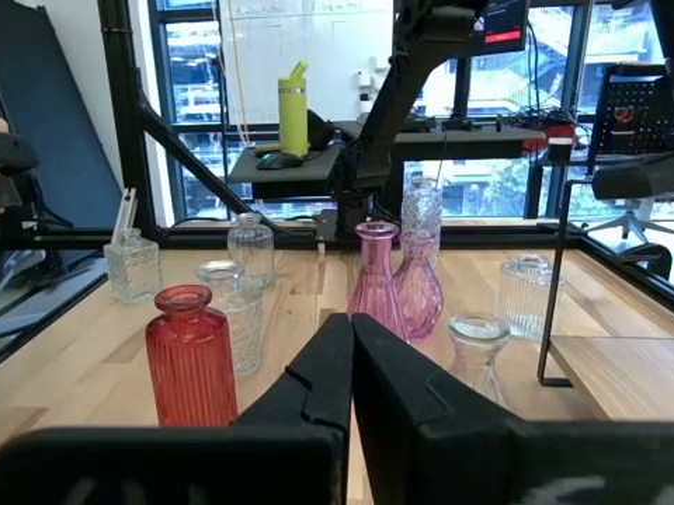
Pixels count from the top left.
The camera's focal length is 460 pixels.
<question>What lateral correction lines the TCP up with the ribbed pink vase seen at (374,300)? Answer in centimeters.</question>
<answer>4.2 centimeters to the right</answer>
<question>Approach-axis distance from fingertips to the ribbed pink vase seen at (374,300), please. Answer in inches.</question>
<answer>9.8 inches</answer>
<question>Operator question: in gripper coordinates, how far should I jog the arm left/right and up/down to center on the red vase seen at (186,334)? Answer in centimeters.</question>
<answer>8.6 centimeters to the left; 8.6 centimeters down</answer>
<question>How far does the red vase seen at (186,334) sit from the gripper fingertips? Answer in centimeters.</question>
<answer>18.8 centimeters</answer>
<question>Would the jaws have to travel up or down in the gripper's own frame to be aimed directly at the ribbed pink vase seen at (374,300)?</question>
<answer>down</answer>
